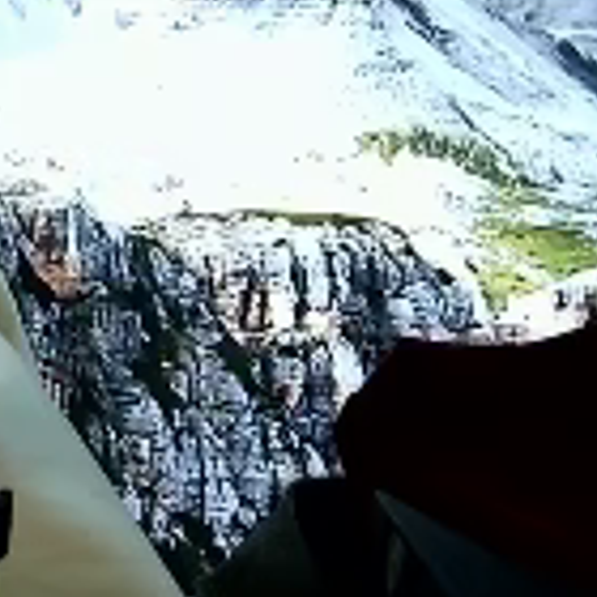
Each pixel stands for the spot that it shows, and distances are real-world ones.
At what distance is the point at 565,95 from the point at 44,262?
9.82 inches

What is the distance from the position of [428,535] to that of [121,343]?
0.318 m

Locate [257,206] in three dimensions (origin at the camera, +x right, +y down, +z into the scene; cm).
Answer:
(-1.9, -4.2, 45.9)

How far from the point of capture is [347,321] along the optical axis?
1.477 feet

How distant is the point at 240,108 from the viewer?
468 mm

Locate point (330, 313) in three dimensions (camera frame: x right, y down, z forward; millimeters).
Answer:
(14, 7, 451)

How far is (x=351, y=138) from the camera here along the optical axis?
468 millimetres

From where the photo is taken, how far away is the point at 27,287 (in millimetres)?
449

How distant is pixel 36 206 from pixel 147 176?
0.054 metres

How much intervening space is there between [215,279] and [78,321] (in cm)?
6.6

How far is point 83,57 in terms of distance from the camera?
1.528 ft

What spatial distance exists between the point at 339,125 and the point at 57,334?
16.2cm

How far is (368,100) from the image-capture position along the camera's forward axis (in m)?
0.473

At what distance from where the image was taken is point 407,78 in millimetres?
477

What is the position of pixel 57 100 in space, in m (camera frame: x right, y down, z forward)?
(-0.113, -0.094, 0.461)

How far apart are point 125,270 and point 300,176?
3.59 inches

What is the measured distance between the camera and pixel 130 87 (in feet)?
1.526

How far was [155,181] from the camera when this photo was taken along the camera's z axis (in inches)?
18.03
